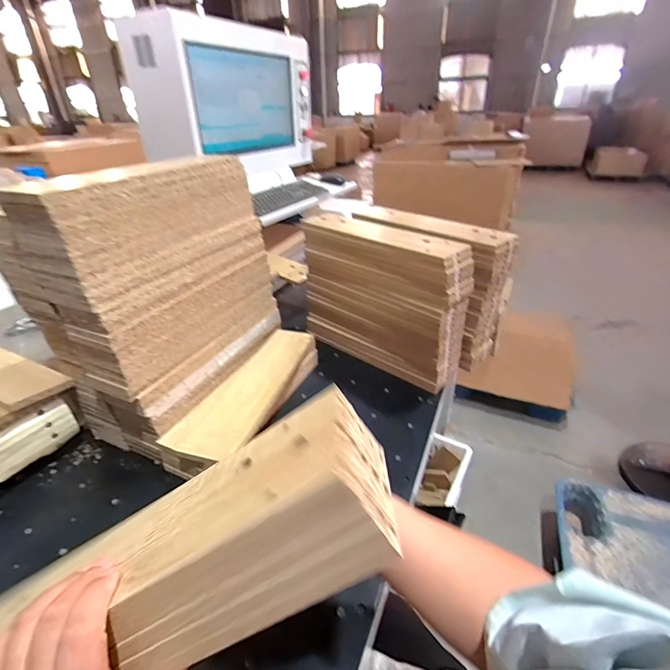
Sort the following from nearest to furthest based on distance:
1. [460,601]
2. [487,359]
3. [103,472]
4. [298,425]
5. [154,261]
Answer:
1. [298,425]
2. [460,601]
3. [154,261]
4. [103,472]
5. [487,359]

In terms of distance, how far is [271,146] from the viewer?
1.299 m

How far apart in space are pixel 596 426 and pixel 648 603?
191.2 centimetres

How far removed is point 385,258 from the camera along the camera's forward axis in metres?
0.730

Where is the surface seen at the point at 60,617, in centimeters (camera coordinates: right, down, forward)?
(-14.7, 15.1, 20.4)

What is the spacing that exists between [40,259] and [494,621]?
62.7cm

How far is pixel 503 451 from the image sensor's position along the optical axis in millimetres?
1872

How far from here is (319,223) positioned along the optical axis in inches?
32.67

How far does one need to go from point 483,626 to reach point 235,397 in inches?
19.27

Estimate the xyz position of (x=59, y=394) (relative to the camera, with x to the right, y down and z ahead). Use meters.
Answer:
(-0.456, 0.098, 0.628)

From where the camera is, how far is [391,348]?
0.821m

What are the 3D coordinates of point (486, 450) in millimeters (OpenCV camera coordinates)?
(750, 573, 1886)

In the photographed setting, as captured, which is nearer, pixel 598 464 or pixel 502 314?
pixel 598 464

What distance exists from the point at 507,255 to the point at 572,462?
150.8 centimetres

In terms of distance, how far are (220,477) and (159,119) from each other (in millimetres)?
1105

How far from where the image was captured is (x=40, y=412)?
0.605 m

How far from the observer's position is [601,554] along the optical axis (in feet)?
4.038

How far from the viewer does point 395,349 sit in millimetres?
813

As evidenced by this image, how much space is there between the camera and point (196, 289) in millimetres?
634

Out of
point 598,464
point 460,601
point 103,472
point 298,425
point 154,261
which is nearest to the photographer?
point 298,425

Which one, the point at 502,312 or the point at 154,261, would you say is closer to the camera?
the point at 154,261

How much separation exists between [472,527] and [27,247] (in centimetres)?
158.1

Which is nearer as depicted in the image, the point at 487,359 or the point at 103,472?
the point at 103,472
